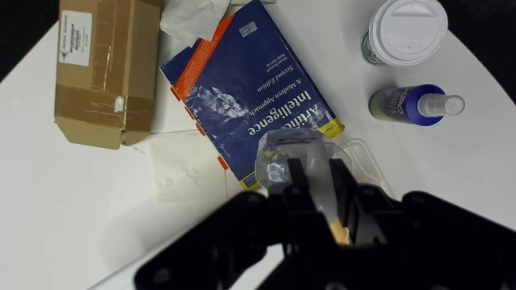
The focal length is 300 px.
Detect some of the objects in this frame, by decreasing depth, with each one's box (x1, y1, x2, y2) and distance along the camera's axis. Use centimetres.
1. white paper napkin: [149, 130, 228, 204]; 51.7 cm
2. clear plastic container: [339, 139, 395, 199]; 50.0 cm
3. blue textbook: [161, 0, 344, 189]; 45.1 cm
4. white paper napkin: [160, 0, 230, 47]; 44.5 cm
5. brown cardboard box: [54, 0, 161, 149]; 43.4 cm
6. white-lidded coffee cup: [362, 0, 448, 67]; 36.1 cm
7. blue spray bottle: [369, 84, 465, 126]; 34.1 cm

